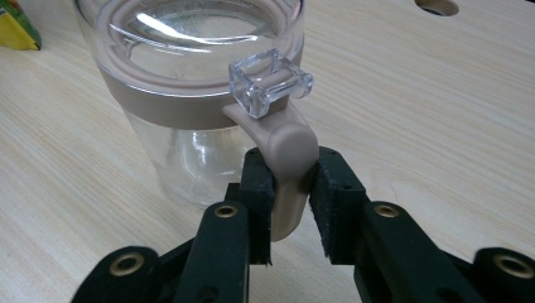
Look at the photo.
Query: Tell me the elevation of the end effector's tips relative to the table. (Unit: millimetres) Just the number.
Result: 58
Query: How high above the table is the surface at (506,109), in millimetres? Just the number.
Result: 0
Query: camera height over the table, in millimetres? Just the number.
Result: 155
